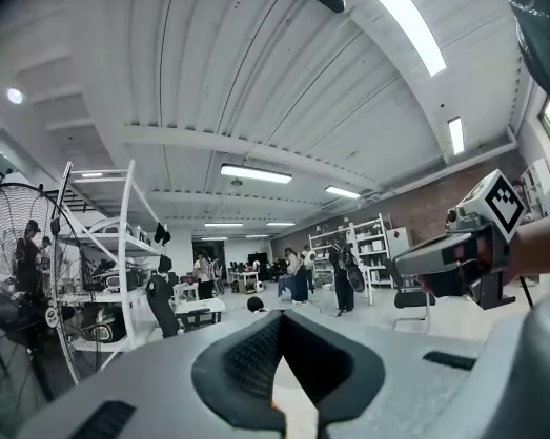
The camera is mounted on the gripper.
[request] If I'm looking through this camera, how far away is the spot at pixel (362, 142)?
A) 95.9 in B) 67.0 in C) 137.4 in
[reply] A)
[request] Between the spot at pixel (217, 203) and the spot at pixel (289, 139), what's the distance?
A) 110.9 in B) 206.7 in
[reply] A)
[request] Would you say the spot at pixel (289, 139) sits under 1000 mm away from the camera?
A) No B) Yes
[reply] A)
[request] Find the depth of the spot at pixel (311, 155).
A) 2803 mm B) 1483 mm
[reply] A)
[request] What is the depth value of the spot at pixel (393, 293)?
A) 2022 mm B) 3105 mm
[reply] B)
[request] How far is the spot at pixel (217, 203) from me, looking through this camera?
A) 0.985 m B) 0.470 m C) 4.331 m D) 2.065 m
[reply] C)
